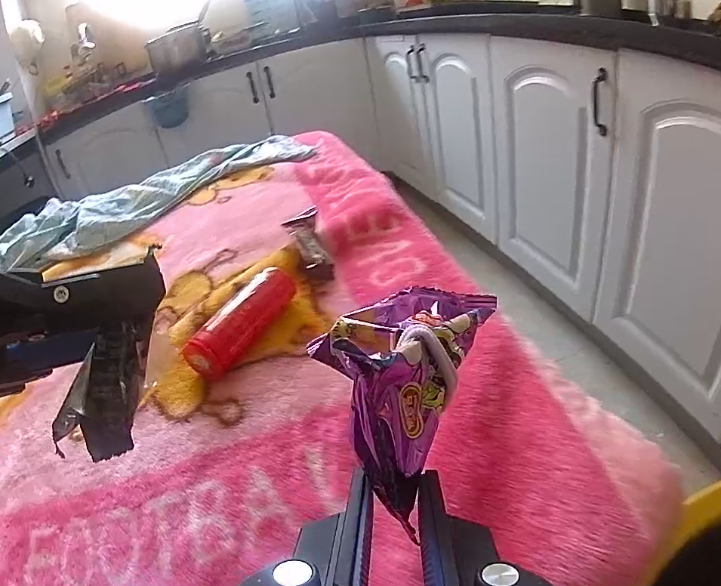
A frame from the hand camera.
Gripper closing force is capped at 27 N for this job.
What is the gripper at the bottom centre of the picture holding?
A shiny purple wrapper
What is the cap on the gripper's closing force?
27 N
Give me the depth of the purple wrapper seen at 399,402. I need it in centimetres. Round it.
11 cm
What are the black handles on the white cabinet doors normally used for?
Opening and closing the doors
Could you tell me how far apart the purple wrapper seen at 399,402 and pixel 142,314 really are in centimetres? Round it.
9 cm
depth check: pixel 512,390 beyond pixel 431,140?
no
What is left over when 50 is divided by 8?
Dividing 50 by 8 leaves a remainder of 2.
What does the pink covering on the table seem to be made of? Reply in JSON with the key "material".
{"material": "soft plush fabric"}
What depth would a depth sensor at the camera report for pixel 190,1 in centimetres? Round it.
173 cm
